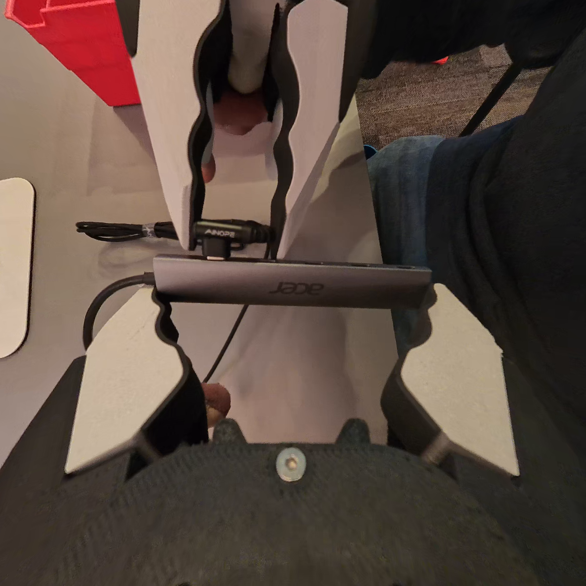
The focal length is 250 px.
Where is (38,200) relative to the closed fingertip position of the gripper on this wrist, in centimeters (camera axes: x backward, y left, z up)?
(-17.0, 32.4, 10.7)

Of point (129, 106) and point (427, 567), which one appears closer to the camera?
point (427, 567)

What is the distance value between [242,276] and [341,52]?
99mm

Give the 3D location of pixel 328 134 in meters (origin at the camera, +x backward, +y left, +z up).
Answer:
(-0.102, -0.015, 0.066)

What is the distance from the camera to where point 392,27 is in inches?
7.68

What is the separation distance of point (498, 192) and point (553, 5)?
0.491 ft

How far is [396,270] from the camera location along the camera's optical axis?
109 millimetres

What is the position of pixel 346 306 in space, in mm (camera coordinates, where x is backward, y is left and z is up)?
(-117, -25, -6)

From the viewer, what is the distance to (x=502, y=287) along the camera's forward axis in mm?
217

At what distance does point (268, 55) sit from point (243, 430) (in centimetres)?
28.2

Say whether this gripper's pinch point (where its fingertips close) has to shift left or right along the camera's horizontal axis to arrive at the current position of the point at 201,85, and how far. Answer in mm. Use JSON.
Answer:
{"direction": "left", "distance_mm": 35}

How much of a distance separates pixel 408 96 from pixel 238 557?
147.1 centimetres

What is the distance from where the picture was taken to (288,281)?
109 millimetres

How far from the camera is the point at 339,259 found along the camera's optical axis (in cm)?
26.4

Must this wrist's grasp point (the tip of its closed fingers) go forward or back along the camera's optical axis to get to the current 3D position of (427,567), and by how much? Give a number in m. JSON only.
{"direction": "back", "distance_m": 0.105}

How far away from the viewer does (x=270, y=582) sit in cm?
3.6

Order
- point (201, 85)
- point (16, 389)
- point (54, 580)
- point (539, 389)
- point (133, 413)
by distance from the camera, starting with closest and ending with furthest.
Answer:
1. point (54, 580)
2. point (133, 413)
3. point (201, 85)
4. point (539, 389)
5. point (16, 389)

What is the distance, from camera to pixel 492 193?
23.1 centimetres

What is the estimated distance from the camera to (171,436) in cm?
6.5

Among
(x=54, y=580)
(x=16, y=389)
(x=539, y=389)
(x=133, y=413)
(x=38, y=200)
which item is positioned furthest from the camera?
(x=38, y=200)

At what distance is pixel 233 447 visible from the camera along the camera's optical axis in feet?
0.169

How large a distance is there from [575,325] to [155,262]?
10.58 inches

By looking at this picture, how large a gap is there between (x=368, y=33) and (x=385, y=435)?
278 mm

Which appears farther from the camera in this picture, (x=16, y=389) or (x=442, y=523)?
(x=16, y=389)

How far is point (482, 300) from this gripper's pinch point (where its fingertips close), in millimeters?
195

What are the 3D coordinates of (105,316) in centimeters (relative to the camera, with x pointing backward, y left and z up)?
(-27.6, 21.1, -2.6)

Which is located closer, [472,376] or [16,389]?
[472,376]
